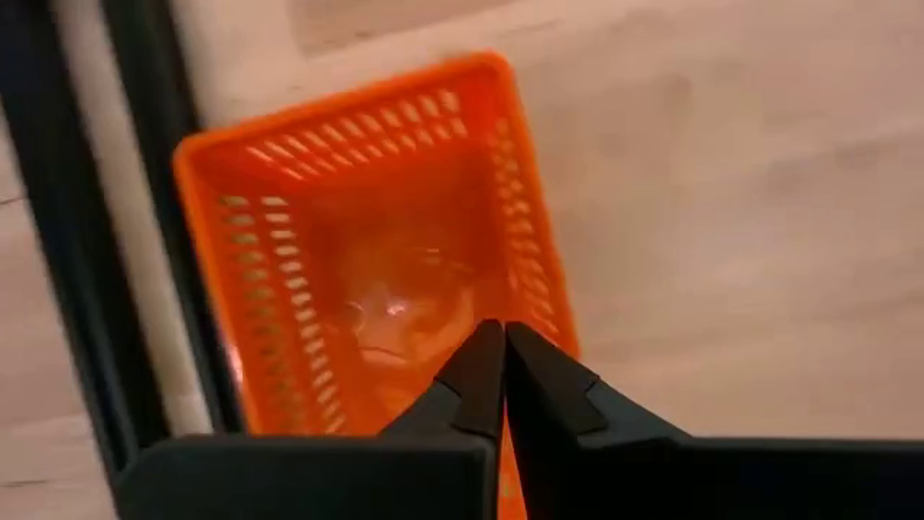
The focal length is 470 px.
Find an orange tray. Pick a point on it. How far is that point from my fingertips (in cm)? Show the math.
Where the fingertips would meet: at (508, 345), depth ~ 11.0 cm
Orange tray: at (367, 217), depth ~ 20.4 cm
Forward = object depth - fingertip depth = 20.4 - 11.0 = 9.4 cm
Right of the fingertips ~ -5.3 cm
Down from the fingertips ~ -3.9 cm
Total distance = sqrt(forward**2 + right**2 + down**2) = sqrt(9.4**2 + (-5.3)**2 + (-3.9)**2) = 11.5 cm
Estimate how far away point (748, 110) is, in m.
0.193
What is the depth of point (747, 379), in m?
0.202
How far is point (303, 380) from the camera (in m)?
0.190
